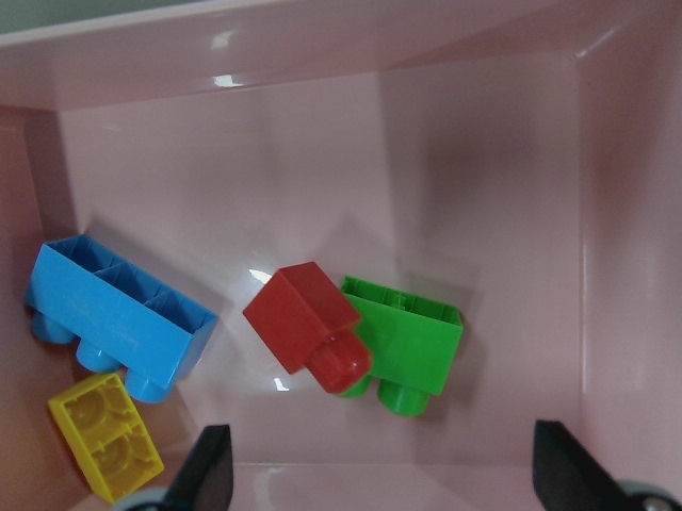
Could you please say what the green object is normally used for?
Building and playing

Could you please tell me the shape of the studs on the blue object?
Round, like short cylinders

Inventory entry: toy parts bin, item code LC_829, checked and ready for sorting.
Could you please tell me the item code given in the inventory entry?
The item code is LC_829.

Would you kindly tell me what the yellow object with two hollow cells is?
It is a yellow plastic toy building brick.

Taking depth into account, what's the distance between the point at (399,336) and the red brick @ (309,318)?
Around 2.3 inches

Which object, the point at (35,179) or the point at (197,75), has more distance to the camera?
The point at (35,179)

